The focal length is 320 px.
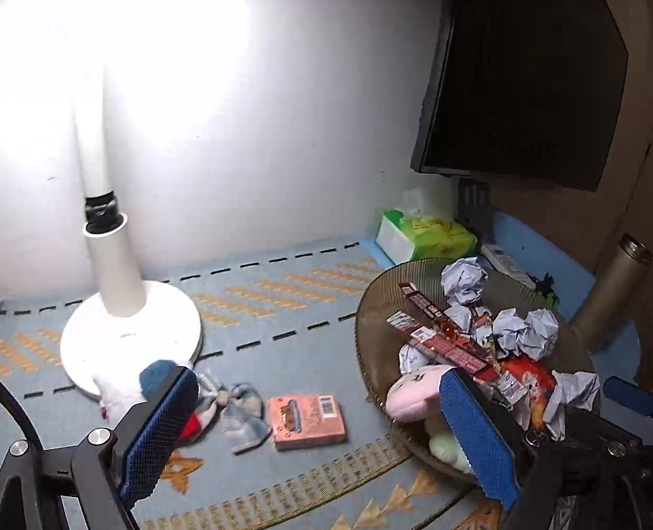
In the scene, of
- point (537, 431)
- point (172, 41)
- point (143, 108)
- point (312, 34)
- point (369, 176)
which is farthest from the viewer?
point (369, 176)

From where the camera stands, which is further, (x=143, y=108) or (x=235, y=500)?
(x=143, y=108)

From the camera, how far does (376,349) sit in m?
0.268

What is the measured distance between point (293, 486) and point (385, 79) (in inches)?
17.98

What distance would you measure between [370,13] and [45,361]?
1.760 ft

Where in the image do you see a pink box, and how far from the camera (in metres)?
(307, 421), 0.234 metres

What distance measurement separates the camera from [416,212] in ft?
1.520

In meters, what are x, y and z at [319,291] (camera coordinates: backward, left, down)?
(-0.398, 0.009, 0.033)

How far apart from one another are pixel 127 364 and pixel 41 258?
182 mm

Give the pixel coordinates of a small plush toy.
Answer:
[152,387]

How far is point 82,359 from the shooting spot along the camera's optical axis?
0.232m

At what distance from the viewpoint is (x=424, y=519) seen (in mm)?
187

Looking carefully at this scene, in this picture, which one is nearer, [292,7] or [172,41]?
[172,41]

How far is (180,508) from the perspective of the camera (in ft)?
0.550

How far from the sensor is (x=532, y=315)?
0.301m

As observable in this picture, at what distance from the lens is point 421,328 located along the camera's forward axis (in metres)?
0.263

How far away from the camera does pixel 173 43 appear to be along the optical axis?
9.11 inches

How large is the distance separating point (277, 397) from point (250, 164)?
0.840 ft

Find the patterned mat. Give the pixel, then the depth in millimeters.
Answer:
(298, 523), 178 millimeters

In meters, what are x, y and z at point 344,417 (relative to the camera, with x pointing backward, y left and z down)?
(-0.262, -0.016, 0.134)
